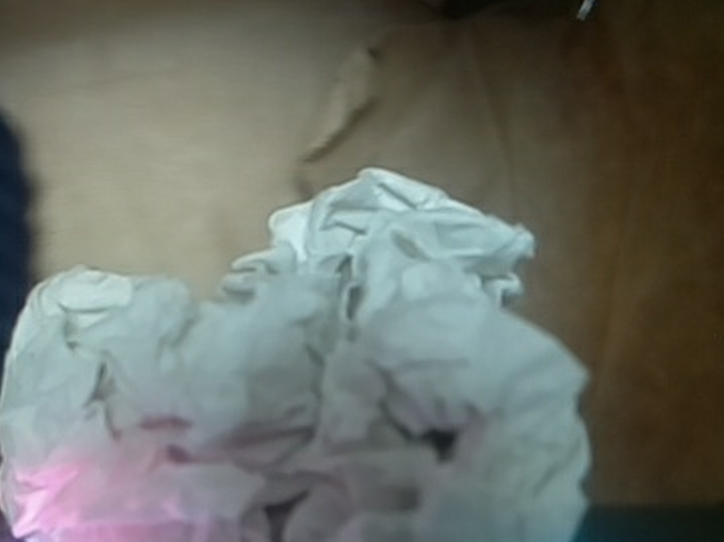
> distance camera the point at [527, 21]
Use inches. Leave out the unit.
6.8
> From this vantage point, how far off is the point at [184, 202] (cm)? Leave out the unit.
16.8
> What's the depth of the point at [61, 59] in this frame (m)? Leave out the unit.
0.158
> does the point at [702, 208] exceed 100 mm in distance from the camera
Yes
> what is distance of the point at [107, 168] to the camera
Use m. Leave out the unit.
0.163
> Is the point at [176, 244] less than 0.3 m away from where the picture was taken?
Yes
